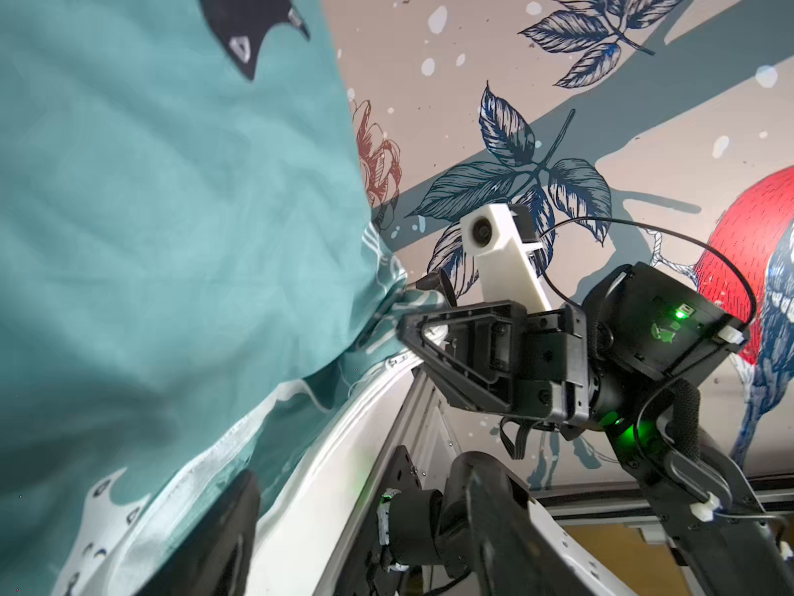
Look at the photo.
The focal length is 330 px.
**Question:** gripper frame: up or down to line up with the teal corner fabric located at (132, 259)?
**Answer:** up

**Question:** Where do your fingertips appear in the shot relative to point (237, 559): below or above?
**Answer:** above

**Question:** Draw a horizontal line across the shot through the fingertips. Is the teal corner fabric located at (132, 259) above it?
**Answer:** yes

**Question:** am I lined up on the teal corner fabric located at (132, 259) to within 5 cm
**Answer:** no

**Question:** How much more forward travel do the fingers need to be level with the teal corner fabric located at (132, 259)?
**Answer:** approx. 0.5 in

